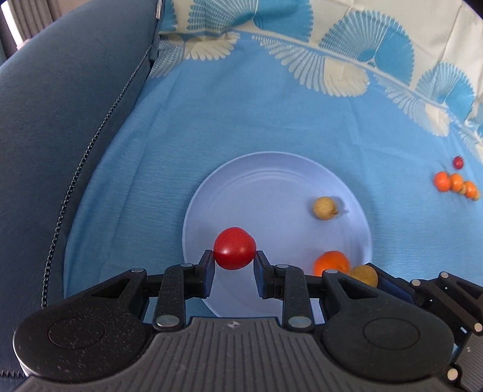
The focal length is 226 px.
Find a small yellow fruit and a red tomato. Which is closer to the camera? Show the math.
Small yellow fruit: pixel (324, 207), depth ≈ 22.5 cm
Red tomato: pixel (234, 248), depth ≈ 13.7 cm
Compare the depths: 13.7 < 22.5
Closer to the camera: red tomato
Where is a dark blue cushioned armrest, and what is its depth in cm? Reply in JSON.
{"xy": [60, 120], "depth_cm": 16.2}
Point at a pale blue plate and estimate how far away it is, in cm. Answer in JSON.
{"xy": [260, 186], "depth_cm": 24.0}
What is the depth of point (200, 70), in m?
0.319
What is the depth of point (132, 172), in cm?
24.2
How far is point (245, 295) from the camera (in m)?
0.195
